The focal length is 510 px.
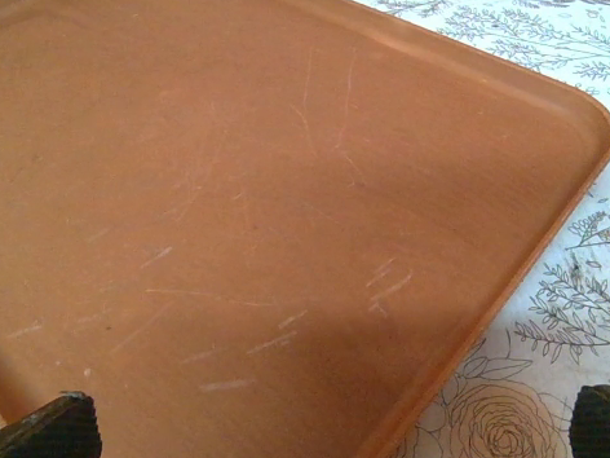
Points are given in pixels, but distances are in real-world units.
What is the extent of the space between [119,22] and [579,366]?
32.5 centimetres

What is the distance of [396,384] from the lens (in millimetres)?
166

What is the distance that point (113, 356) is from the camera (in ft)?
0.60

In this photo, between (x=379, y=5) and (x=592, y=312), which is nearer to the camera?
(x=592, y=312)

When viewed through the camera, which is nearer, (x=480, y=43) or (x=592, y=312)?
(x=592, y=312)

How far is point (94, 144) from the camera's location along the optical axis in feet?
0.85

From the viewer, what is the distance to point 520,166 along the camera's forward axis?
22.2 cm

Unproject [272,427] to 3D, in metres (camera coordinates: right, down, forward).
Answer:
(-0.011, 0.064, 0.161)

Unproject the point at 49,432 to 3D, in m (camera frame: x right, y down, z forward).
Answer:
(-0.041, 0.033, 0.081)

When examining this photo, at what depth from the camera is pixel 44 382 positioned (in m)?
0.18

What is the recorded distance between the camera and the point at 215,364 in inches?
6.94

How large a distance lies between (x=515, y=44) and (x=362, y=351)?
217 millimetres

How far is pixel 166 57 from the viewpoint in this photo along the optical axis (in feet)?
0.99

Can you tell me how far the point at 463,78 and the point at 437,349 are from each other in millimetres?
158

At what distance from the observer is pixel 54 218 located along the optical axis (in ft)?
0.75

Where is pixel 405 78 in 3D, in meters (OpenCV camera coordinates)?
(0.054, -0.080, 0.270)

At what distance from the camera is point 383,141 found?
24.0cm

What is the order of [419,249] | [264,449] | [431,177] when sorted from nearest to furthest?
[264,449]
[419,249]
[431,177]

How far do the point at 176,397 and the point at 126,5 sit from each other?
11.07 inches

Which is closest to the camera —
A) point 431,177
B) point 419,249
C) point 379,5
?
point 419,249

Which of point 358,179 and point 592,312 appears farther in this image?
point 358,179

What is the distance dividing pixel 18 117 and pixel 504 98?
0.843 feet

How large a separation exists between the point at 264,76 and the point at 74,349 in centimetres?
17.2
